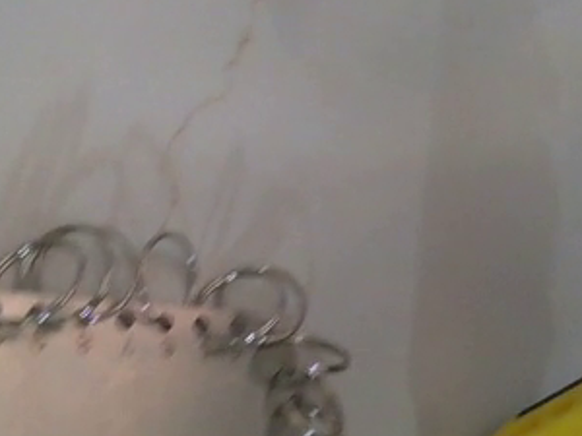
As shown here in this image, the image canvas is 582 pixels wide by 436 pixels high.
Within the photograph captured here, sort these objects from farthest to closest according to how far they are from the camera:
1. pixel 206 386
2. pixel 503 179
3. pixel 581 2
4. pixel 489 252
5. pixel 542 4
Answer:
pixel 581 2 > pixel 542 4 > pixel 503 179 > pixel 489 252 > pixel 206 386

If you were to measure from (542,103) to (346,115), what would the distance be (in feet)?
0.386

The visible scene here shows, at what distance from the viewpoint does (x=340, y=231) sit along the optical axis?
226 millimetres

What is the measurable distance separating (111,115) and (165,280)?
45 millimetres

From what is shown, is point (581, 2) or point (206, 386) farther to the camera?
point (581, 2)

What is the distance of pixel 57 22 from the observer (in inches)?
7.66

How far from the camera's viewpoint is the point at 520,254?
276 mm

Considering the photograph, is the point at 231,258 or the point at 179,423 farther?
the point at 231,258

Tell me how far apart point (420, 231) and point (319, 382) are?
70 millimetres

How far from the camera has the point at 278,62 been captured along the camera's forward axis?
0.238 m

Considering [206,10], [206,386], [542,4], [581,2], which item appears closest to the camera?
[206,386]

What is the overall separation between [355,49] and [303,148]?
0.053m

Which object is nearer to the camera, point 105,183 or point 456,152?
point 105,183

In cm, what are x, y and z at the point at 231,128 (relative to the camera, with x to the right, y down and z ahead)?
(-1.7, -2.5, 21.6)

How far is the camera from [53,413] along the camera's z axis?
0.506 feet

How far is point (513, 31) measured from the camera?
0.333m

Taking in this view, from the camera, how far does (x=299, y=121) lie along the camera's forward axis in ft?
0.768

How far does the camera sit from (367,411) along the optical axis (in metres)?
0.206

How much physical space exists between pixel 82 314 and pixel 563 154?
226 mm

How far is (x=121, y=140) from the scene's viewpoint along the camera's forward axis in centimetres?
19.2

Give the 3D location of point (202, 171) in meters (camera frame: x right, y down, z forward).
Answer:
(-0.024, -0.012, 0.204)

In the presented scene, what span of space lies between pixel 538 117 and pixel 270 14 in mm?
132

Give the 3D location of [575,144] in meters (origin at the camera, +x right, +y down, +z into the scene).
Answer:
(0.119, -0.031, 0.330)
